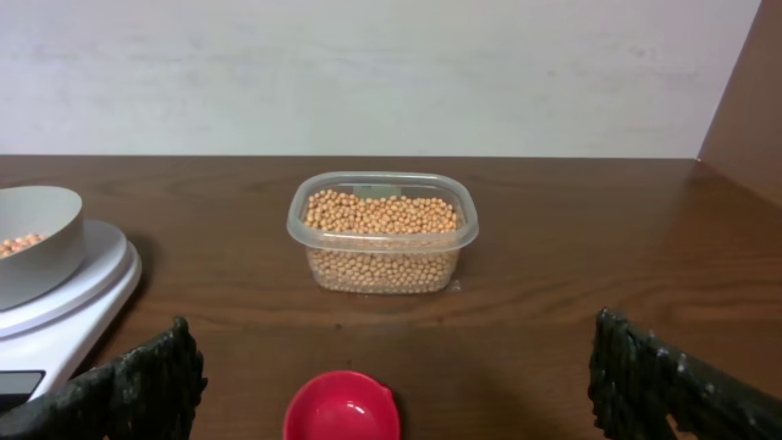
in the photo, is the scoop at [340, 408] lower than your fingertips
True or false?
True
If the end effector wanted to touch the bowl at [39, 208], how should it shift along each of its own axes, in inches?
Left by 11in, down by 2in, forward by 9in
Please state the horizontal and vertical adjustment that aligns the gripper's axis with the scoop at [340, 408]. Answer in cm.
Left by 3cm, down by 13cm
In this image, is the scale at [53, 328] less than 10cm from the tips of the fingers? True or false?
False
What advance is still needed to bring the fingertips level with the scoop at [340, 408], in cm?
10cm
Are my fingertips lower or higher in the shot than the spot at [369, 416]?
Higher
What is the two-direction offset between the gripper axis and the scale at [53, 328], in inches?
Left by 9in, down by 5in
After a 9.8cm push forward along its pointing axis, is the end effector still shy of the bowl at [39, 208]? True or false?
True
